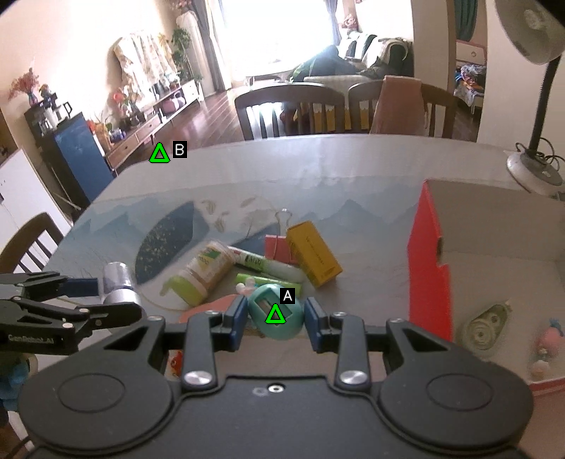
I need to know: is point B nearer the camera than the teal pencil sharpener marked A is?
No.
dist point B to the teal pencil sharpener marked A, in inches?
124.9 in.
